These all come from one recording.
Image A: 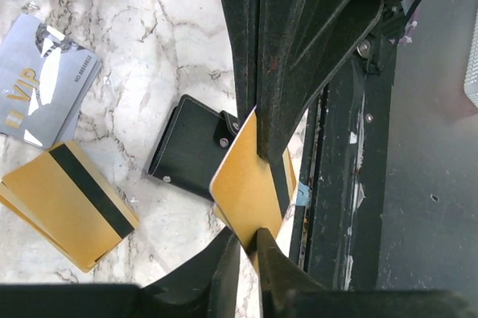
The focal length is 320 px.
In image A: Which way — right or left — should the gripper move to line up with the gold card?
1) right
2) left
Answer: 2
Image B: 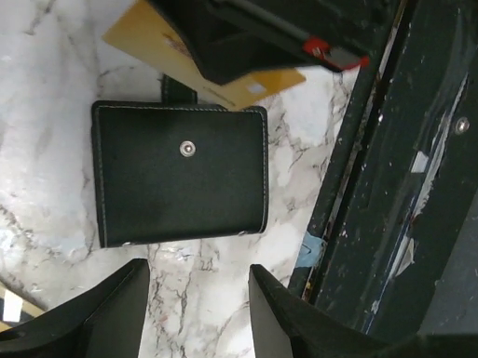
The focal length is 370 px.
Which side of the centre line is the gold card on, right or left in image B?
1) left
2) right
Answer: 1
